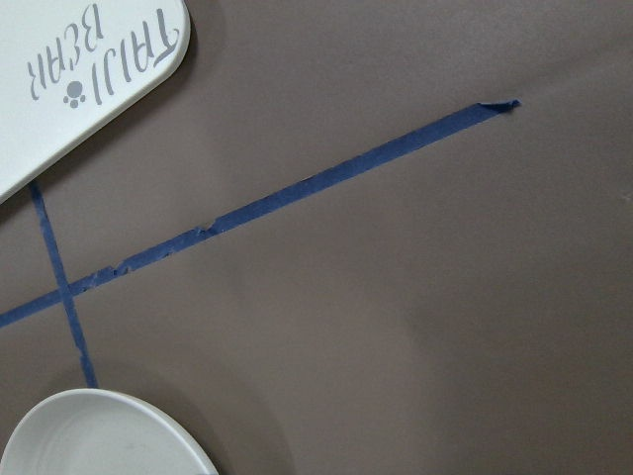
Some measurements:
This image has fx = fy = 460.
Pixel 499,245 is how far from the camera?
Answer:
0.234 meters, roughly.
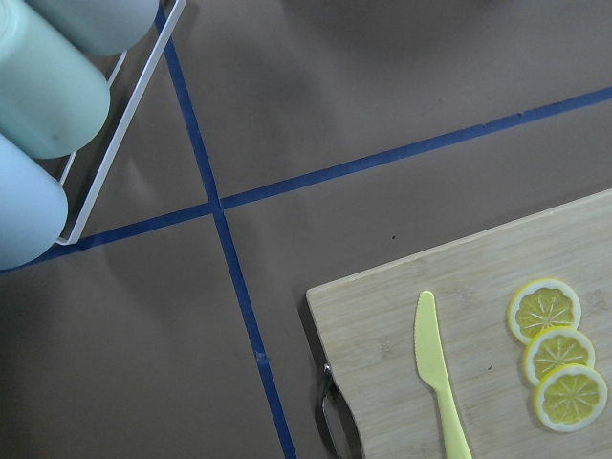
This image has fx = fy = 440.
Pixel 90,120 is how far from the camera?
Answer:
0.276 meters, roughly.
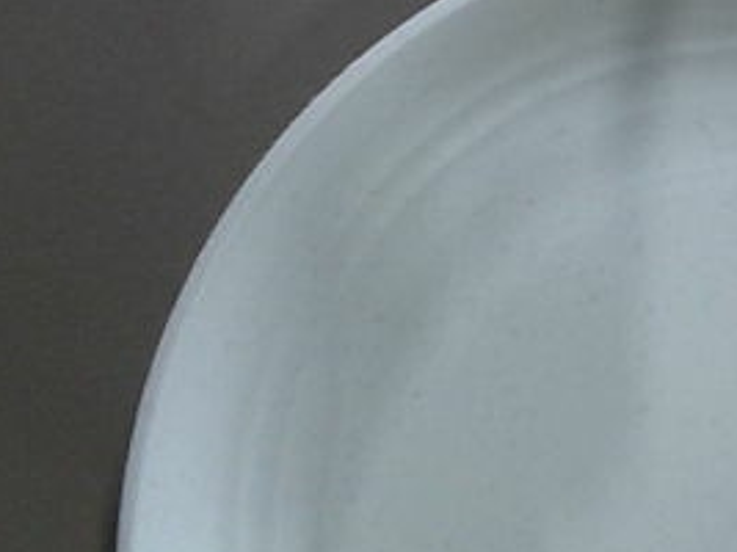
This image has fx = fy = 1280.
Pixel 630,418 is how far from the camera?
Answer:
0.222 meters, roughly.
